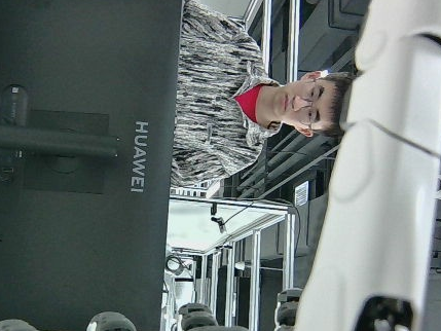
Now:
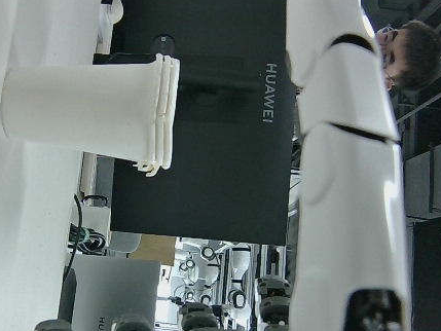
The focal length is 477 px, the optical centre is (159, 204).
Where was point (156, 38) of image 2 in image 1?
[7, 89]
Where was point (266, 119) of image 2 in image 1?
[135, 189]
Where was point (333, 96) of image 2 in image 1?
moved
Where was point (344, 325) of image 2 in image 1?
on the gripper
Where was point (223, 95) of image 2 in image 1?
[85, 159]
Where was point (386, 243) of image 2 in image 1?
on the gripper
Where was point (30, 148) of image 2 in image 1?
out of view
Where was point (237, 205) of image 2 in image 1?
[101, 292]
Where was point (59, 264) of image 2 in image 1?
out of view
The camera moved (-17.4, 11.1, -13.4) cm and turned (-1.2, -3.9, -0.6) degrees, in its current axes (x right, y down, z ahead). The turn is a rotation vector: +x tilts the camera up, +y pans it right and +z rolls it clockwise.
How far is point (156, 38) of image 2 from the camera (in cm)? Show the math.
Match in image 1: (7, 89)
Lens distortion: small
Corrected for the turn = (7, 89) rotated by (1.2, 3.9, 0.6) degrees = (43, 79)
Shift in x = 43 − 156 = -113 px
Pixels from centre = 43 − 159 = -116 px
Depth = (focal length × move right − pixels from centre × move ahead) / shift = (477 × (-17.4) − (-116) × (-13.4)) / (-113) = (-8299.8 − 1554.4) / (-113) = -9854.2 / (-113) = 87.2 cm
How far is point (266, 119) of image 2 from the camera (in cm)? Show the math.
Match in image 1: (135, 189)
Lens distortion: small
Corrected for the turn = (135, 189) rotated by (1.2, 3.9, 0.6) degrees = (168, 179)
Shift in x = 168 − 266 = -98 px
Pixels from centre = 168 − 159 = 9 px
Depth = (focal length × move right − pixels from centre × move ahead) / shift = (477 × (-17.4) − 9 × (-13.4)) / (-98) = (-8299.8 − (-120.6)) / (-98) = -8179.2 / (-98) = 83.5 cm
